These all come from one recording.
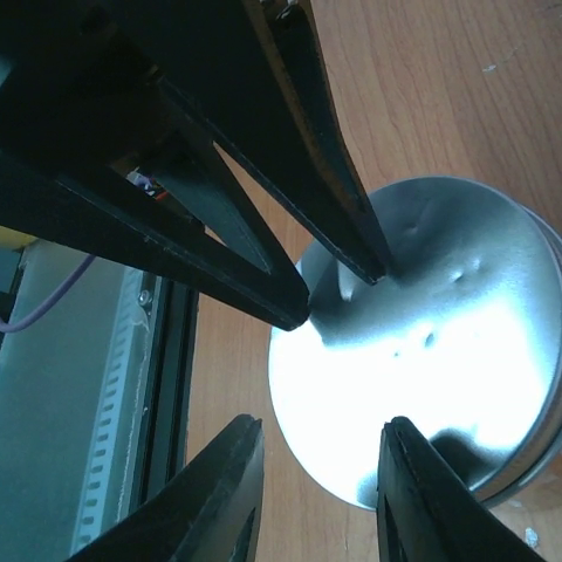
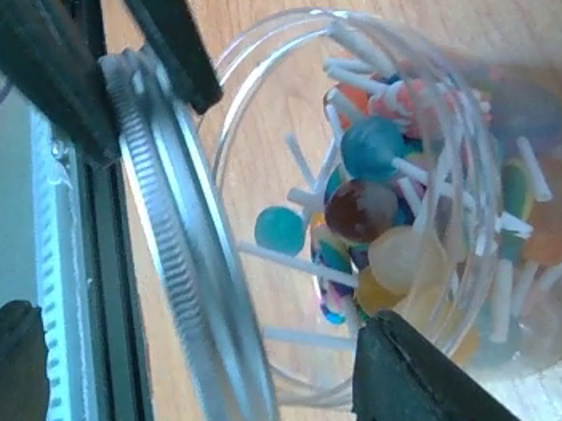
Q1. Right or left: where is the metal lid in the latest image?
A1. Left

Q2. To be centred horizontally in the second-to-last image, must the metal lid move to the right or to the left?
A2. Left

